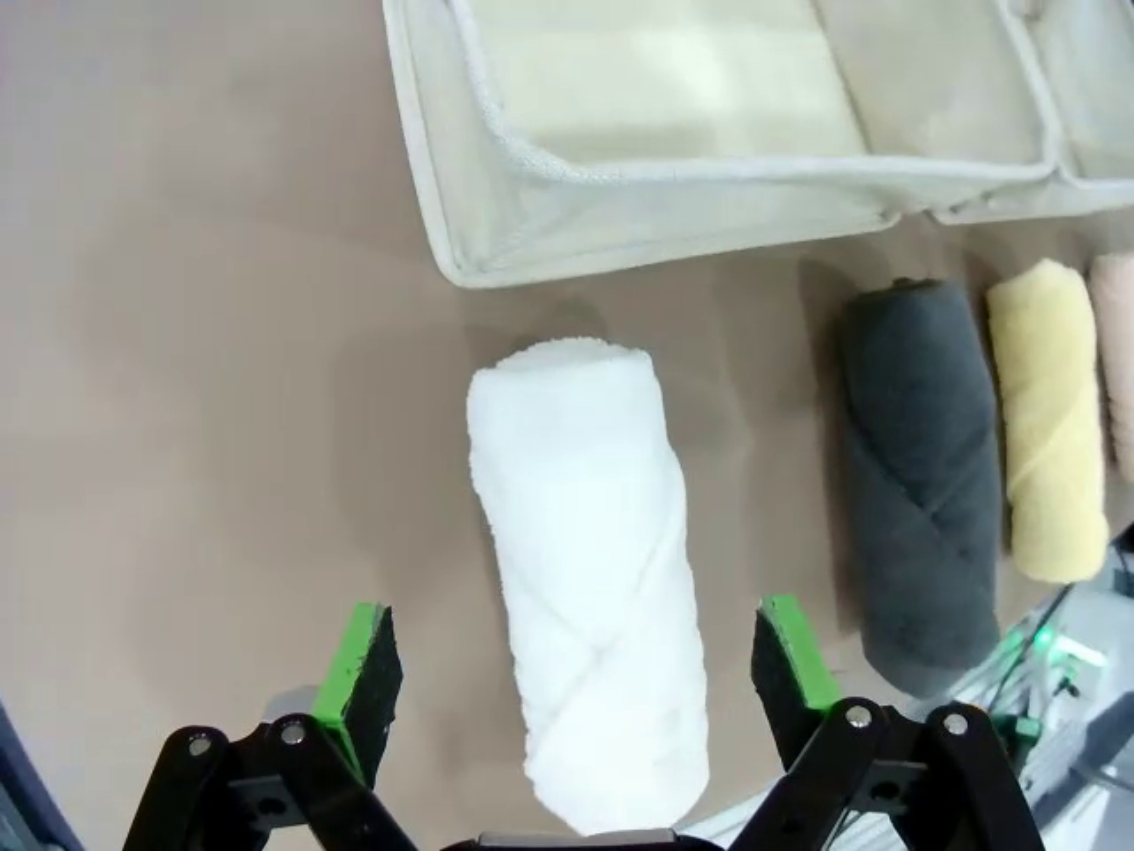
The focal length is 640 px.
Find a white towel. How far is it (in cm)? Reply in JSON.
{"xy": [585, 619], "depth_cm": 23.0}
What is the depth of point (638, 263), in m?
0.303
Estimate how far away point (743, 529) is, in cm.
33.1
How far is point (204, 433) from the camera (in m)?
0.254
